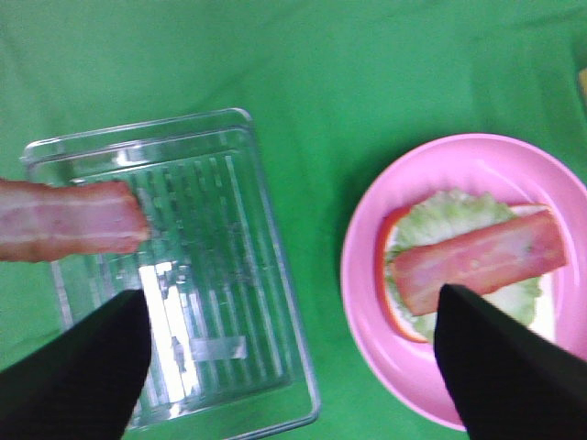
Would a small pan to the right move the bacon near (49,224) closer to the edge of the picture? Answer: Yes.
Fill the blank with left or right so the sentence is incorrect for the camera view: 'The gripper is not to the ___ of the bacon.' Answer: Right.
